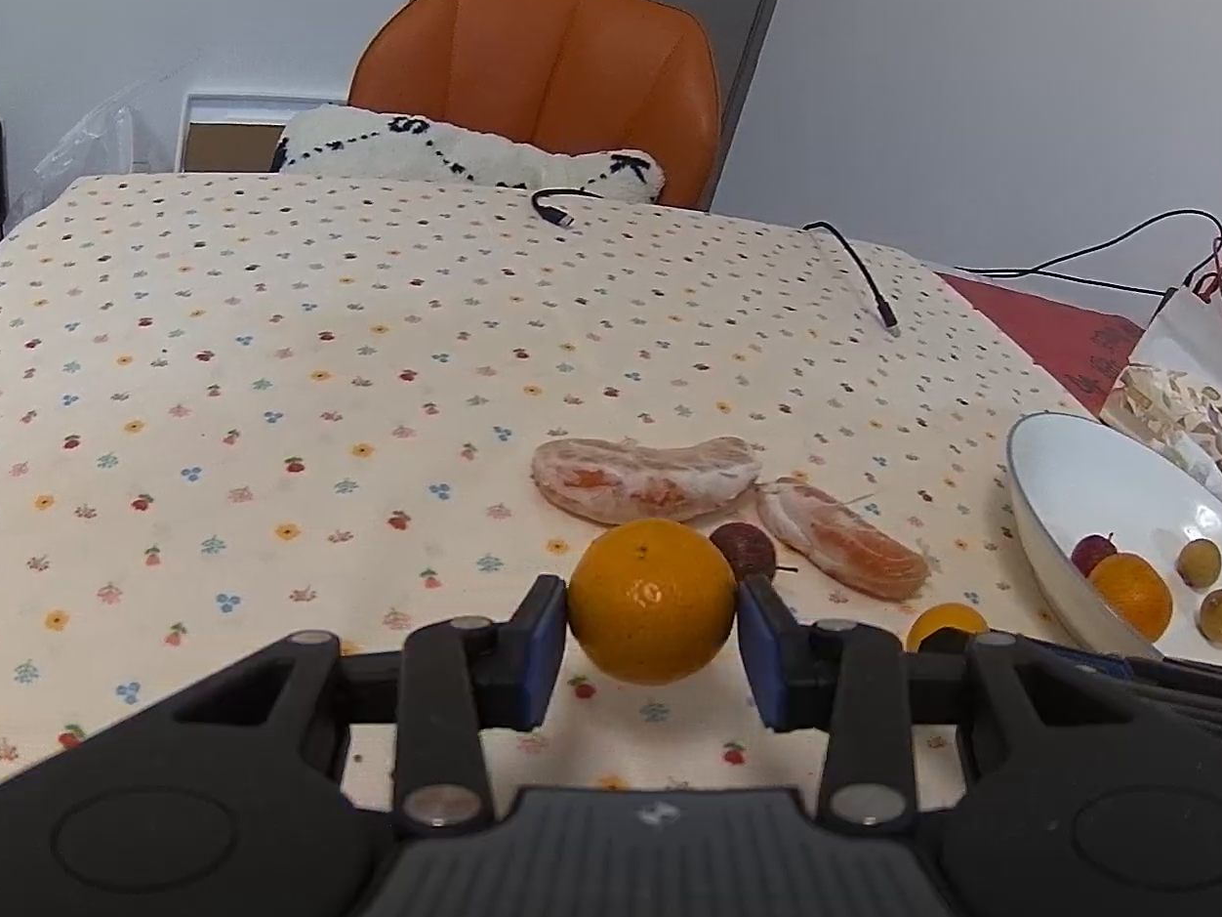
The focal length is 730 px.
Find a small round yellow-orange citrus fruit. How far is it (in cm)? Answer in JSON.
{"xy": [651, 594], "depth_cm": 14.3}
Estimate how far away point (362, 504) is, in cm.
22.3
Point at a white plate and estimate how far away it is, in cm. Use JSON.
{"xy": [1079, 479], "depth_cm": 34.3}
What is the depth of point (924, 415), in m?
0.390
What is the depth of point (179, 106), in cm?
126.3
